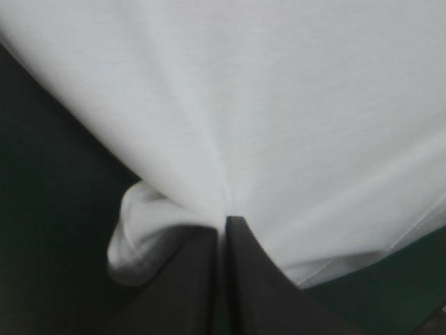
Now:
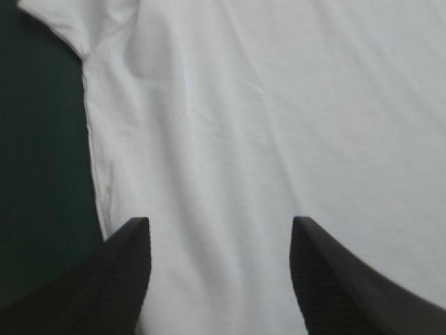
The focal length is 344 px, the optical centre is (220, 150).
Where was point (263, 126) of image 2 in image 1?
out of view
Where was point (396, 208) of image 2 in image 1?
out of view
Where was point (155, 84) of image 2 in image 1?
out of view
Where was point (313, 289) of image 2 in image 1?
on the gripper
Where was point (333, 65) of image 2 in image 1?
out of view
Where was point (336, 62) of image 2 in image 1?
out of view
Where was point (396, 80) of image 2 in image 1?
out of view
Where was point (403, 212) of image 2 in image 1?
out of view
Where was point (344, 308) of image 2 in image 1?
on the gripper
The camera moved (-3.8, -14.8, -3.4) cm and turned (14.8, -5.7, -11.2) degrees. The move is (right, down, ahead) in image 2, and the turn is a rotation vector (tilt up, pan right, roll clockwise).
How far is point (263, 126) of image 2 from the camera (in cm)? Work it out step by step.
Same point in image 1: out of view, so can't triangulate
Depth ≈ 28.2 cm
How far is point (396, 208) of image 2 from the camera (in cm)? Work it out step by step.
Same point in image 1: out of view, so can't triangulate
Depth ≈ 28.5 cm
